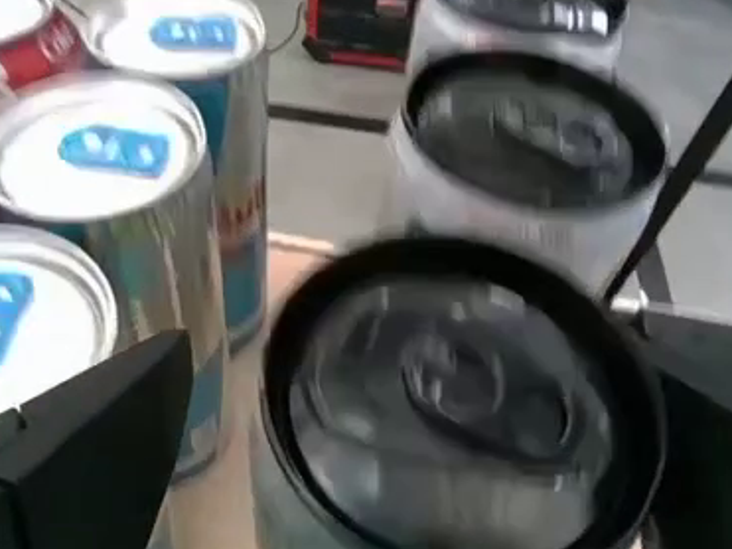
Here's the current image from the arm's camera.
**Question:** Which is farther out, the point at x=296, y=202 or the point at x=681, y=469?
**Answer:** point at x=296, y=202

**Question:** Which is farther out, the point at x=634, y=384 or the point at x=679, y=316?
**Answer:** point at x=679, y=316

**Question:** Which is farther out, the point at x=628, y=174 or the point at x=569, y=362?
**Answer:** point at x=628, y=174

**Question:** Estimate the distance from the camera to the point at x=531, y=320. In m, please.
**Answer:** 0.099

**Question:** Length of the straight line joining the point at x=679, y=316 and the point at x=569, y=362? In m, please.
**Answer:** 0.271

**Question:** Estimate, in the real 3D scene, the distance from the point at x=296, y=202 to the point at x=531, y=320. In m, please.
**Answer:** 1.474

